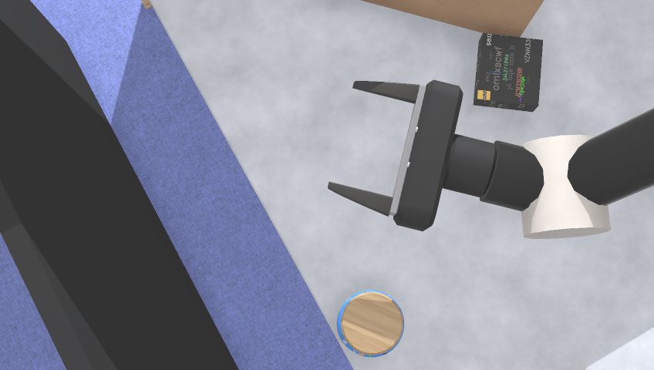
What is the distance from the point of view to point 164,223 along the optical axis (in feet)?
5.19

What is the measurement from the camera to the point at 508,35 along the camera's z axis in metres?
0.89

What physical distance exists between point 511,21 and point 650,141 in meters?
0.28

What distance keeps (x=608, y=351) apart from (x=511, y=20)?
0.38 m

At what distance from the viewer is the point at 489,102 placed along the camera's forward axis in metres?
0.87

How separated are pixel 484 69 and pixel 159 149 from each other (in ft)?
3.04

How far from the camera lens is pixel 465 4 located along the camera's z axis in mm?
843

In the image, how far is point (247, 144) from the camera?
0.87m

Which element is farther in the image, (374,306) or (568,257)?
(568,257)

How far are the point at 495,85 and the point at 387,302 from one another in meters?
0.29

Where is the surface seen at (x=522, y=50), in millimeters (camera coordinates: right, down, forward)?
(225, -155, 869)

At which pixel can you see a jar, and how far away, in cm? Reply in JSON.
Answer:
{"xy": [370, 324], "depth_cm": 72.4}

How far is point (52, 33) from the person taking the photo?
4.949 feet

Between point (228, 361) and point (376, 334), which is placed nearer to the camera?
point (376, 334)

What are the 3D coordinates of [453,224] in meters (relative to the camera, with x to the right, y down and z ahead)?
(0.143, 0.045, 0.856)

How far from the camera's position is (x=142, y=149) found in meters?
1.61

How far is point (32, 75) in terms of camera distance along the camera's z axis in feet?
3.56

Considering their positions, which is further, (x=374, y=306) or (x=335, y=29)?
(x=335, y=29)
